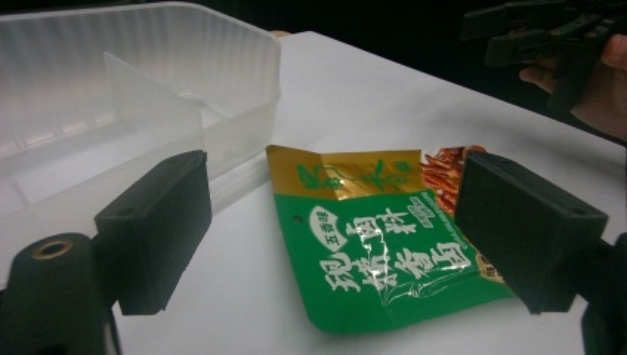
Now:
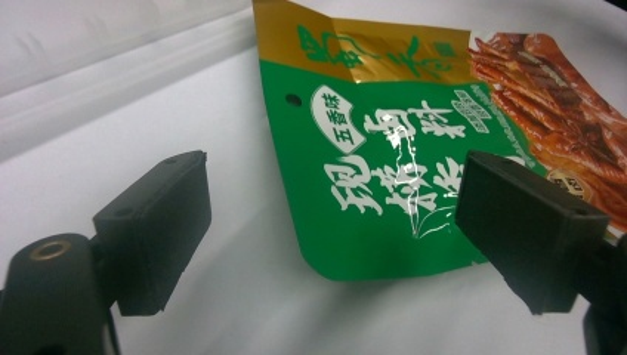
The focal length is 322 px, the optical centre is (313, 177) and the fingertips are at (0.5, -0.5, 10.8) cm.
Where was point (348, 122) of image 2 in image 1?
[335, 229]
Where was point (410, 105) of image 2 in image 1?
[378, 212]
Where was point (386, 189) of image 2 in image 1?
[363, 274]
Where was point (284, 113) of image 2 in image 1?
[292, 227]
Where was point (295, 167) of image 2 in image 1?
[301, 264]
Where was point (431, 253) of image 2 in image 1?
[395, 314]
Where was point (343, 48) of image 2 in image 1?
[329, 175]
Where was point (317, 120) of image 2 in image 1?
[313, 231]
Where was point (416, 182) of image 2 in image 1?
[382, 267]
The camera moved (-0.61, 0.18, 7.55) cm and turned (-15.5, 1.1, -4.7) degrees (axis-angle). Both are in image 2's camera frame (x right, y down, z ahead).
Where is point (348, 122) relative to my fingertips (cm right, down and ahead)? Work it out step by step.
In image 1: (335, 229)
Lens distortion: small
Corrected for the turn = (335, 229) rotated by (15.5, -1.1, 4.7) degrees = (328, 143)
Shift in y = 143 - 122 = 21 px
Pixels from centre = 143 - 177 = -34 px
Depth = (focal length * move down - pixels from centre * move ahead) / shift = (322 * 0.18 - (-34) * 7.55) / 21 = (57.96 - (-256.7)) / 21 = 314.66 / 21 = 15.0 cm
Right of the camera = (x - centre x) * depth / focal length = (348 - 313) * 15.0 / 322 = 1.6 cm
Down from the camera = (y - centre y) * depth / focal length = (122 - 177) * 15.0 / 322 = -2.6 cm
Offset = (right, down, depth) - fingertips = (1.6, -2.6, 15.0) - (0.5, -0.5, 10.8) = (1.1, -2.1, 4.2) cm
Between the fingers? no
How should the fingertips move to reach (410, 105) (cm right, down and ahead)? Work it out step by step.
In image 1: (378, 212)
Lens distortion: small
Corrected for the turn = (378, 212) rotated by (15.5, -1.1, 4.7) degrees = (372, 129)
Shift in x = 372 - 410 = -38 px
Pixels from centre = 372 - 313 = 59 px
Depth = (focal length * move right - pixels from centre * move ahead) / shift = (322 * (-0.61) - 59 * 7.55) / (-38) = (-196.42 - 445.45) / (-38) = -641.87 / (-38) = 16.9 cm
Right of the camera = (x - centre x) * depth / focal length = (410 - 313) * 16.9 / 322 = 5.1 cm
Down from the camera = (y - centre y) * depth / focal length = (105 - 177) * 16.9 / 322 = -3.8 cm
Offset = (right, down, depth) - fingertips = (5.1, -3.8, 16.9) - (0.5, -0.5, 10.8) = (4.6, -3.3, 6.1) cm
Between the fingers? no
